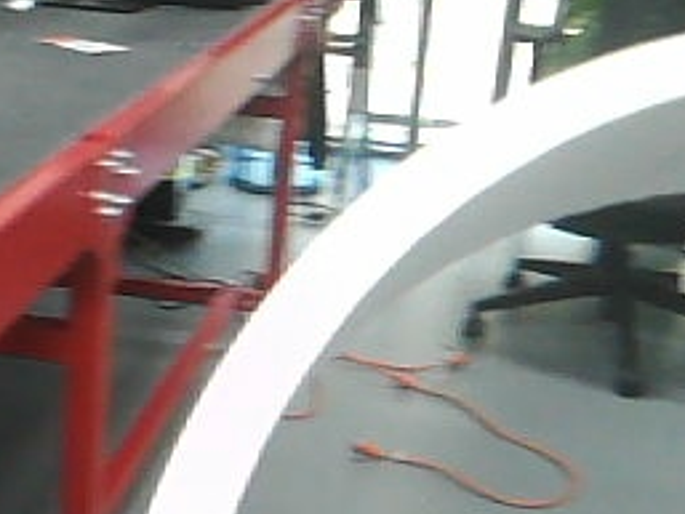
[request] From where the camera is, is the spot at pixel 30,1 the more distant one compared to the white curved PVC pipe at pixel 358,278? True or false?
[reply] true
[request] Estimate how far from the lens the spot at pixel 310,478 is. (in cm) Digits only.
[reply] 238.3
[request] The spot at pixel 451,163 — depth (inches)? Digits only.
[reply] 5.0
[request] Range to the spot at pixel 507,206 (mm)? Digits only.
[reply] 133
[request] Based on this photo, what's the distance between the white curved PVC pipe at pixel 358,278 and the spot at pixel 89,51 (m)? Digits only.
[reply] 1.777
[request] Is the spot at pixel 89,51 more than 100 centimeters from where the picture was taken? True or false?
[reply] true
